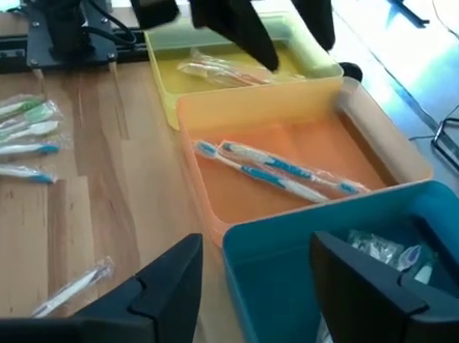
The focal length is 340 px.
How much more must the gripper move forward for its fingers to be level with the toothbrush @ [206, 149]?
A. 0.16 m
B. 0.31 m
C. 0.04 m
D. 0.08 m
B
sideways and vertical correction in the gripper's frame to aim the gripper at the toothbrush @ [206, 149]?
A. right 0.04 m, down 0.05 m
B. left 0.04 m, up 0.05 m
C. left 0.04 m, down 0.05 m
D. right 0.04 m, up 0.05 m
C
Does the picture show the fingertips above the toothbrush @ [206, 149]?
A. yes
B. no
B
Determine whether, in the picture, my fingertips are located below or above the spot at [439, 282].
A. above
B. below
A
